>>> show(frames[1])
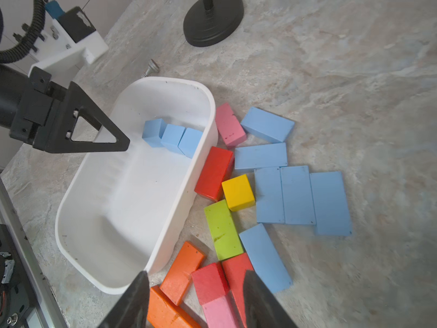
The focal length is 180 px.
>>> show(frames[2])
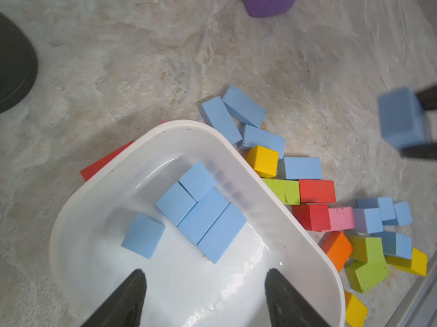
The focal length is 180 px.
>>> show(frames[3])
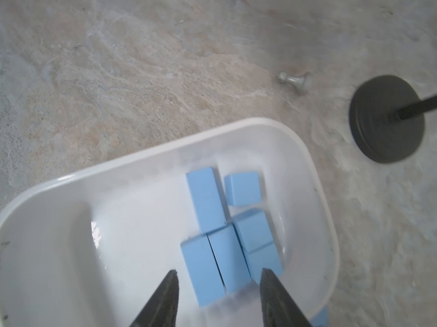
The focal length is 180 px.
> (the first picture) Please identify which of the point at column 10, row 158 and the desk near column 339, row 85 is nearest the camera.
desk near column 339, row 85
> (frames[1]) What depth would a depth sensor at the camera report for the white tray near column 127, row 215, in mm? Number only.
268
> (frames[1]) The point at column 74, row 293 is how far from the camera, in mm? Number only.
245
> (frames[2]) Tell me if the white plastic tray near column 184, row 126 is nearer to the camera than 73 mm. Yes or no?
no
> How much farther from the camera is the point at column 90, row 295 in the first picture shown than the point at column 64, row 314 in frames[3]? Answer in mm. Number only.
86
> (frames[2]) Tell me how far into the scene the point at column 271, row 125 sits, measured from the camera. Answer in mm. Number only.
269
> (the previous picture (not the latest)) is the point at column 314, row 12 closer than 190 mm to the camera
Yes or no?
no
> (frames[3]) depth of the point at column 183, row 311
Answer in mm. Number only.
188
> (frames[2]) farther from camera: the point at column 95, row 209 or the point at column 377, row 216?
point at column 377, row 216
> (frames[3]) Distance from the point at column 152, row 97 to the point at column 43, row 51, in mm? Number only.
114
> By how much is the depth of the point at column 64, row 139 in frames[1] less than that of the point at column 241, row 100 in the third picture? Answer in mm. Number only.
76
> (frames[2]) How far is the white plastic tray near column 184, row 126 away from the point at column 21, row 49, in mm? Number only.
184
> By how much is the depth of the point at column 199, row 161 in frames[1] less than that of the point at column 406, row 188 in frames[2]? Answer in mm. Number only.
121
